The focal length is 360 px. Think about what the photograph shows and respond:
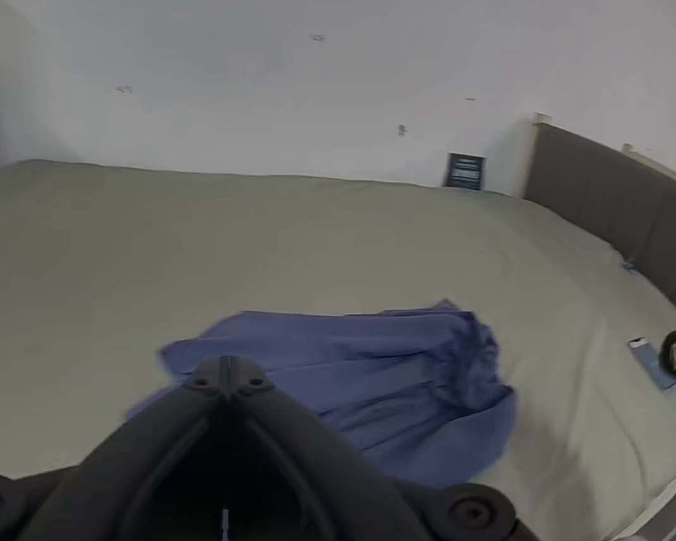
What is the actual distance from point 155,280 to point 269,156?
75.9cm

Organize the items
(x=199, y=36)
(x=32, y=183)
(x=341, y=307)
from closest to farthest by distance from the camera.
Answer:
(x=341, y=307)
(x=32, y=183)
(x=199, y=36)

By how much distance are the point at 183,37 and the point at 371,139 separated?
735 mm

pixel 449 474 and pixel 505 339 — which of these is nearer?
pixel 449 474

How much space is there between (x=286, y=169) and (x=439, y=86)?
0.648m

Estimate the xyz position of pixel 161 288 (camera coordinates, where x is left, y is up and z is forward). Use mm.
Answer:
(279, -35, 526)

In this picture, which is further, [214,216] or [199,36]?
[199,36]

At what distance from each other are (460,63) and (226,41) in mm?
847

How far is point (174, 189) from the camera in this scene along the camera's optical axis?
0.876 meters

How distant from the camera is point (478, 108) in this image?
1256mm

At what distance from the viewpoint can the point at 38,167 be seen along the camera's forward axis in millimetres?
837

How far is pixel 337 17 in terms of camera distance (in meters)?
0.973

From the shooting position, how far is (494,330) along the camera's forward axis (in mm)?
610

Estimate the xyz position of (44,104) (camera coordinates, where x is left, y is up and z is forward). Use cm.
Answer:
(100.7, 56.8, 85.1)

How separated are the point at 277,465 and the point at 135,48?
4.091ft

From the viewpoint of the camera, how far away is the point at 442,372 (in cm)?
46.5

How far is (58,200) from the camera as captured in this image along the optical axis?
0.692 m

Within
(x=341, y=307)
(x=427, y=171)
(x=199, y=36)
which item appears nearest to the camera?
(x=341, y=307)

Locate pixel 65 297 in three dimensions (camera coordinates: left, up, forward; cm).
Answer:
(41.6, -5.9, 44.6)

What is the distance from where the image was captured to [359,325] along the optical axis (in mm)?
496

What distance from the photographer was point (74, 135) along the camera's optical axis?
0.947m

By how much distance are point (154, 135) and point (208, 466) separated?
47.95 inches

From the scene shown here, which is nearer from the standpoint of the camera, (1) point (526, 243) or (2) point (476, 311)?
(2) point (476, 311)
